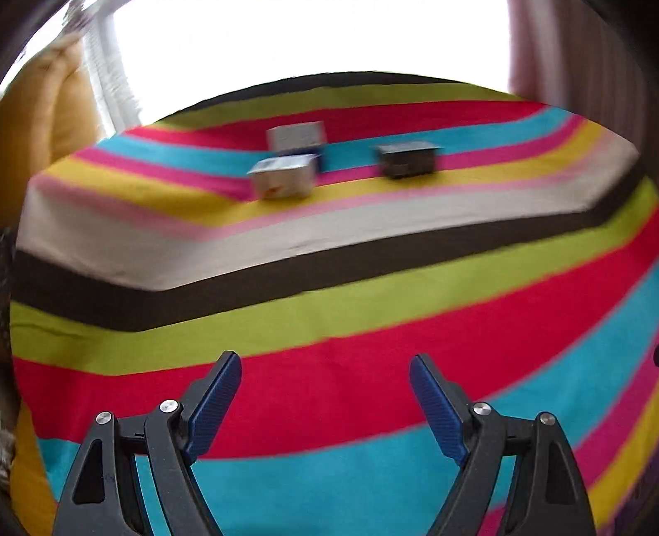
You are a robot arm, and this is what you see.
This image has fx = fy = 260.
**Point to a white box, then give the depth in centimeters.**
(296, 136), 31cm

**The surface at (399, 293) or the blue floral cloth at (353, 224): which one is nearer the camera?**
no blue floral cloth in view

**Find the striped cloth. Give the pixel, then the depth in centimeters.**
(329, 230), 23cm

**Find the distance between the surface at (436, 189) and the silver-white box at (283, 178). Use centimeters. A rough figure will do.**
18

